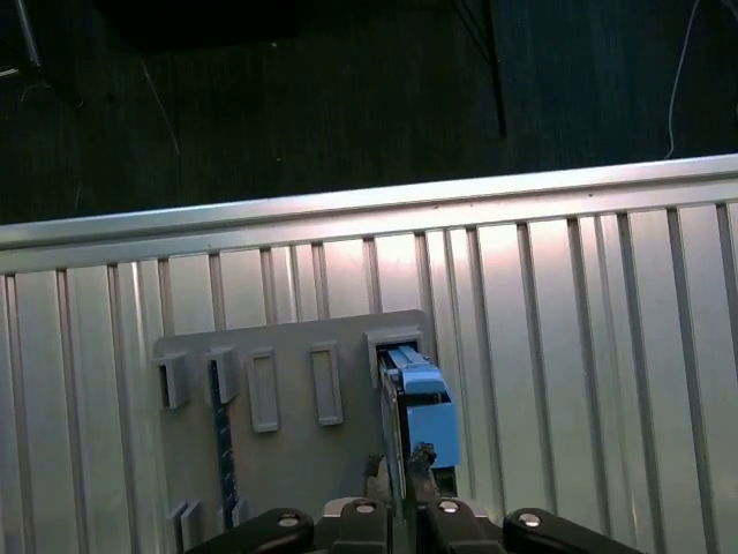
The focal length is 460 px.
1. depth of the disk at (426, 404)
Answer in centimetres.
19.2 cm
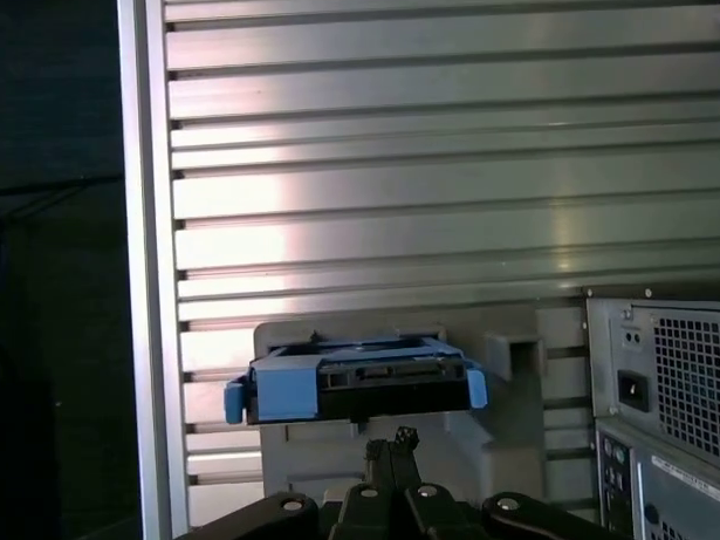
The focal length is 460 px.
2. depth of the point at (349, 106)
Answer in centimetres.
36.7 cm
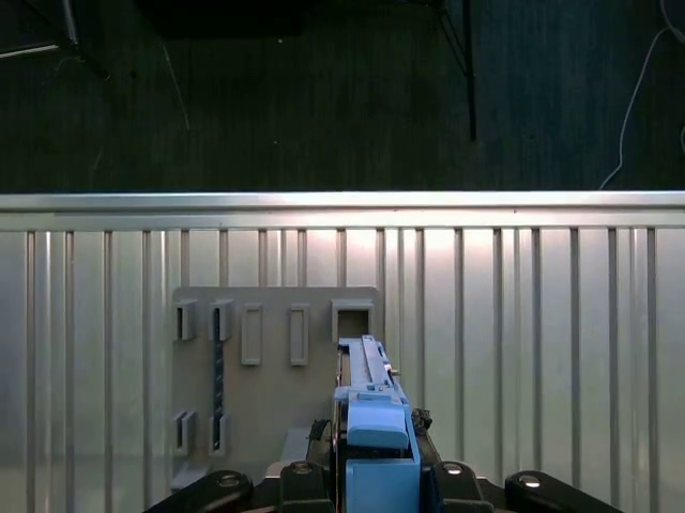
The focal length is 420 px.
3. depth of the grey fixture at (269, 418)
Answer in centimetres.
41.8 cm
